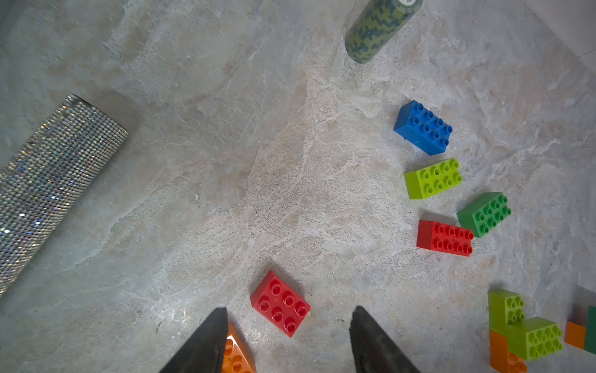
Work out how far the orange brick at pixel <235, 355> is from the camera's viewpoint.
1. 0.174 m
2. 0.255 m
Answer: 1. 0.174 m
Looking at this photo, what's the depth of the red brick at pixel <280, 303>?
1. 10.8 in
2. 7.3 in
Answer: 2. 7.3 in
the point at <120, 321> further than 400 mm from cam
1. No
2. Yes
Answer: 1. No
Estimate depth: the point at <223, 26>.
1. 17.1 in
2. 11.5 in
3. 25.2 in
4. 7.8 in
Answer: 4. 7.8 in
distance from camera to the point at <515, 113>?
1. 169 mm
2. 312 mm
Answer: 2. 312 mm
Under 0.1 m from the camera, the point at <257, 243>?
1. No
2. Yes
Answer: 1. No
